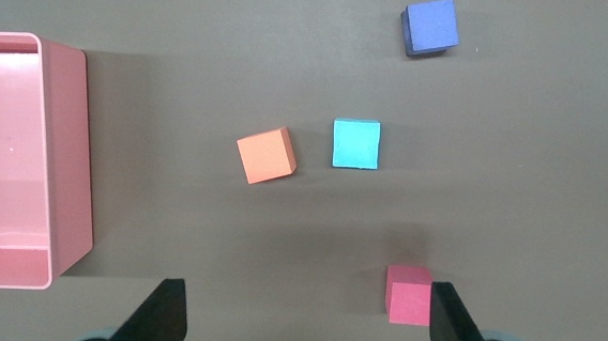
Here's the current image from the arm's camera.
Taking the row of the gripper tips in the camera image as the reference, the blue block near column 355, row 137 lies above it.
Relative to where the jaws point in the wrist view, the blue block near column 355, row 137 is 0.025 meters up.
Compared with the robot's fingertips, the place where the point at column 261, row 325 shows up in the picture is lower.
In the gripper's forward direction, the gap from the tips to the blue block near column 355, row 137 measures 0.378 meters.
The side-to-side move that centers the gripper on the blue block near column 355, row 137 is 0.035 meters right.
